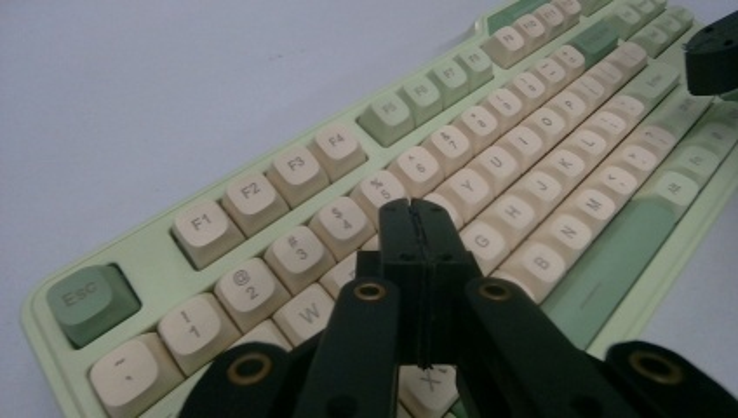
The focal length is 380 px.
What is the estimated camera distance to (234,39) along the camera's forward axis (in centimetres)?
24.3

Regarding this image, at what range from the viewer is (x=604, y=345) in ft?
0.404

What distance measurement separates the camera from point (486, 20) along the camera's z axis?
0.215m

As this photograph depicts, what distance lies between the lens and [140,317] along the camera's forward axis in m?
0.115

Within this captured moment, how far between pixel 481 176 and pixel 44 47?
10.55 inches

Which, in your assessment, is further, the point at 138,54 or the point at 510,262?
the point at 138,54

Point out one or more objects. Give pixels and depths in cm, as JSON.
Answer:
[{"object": "keyboard", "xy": [261, 199], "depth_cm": 13.1}]

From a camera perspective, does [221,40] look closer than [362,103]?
No

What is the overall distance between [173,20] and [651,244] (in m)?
0.298

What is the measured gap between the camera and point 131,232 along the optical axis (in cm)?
12.9

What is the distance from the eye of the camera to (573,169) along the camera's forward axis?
0.156 m

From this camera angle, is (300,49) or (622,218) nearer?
(622,218)

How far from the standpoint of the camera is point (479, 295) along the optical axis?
0.224 ft

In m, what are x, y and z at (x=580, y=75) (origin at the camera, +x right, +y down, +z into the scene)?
(0.110, -0.070, 0.195)

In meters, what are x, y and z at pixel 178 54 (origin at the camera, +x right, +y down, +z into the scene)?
(-0.118, -0.095, 0.231)

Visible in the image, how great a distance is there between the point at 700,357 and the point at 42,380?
0.242 metres

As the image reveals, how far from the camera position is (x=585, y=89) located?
0.608ft

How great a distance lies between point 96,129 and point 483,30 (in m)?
0.214
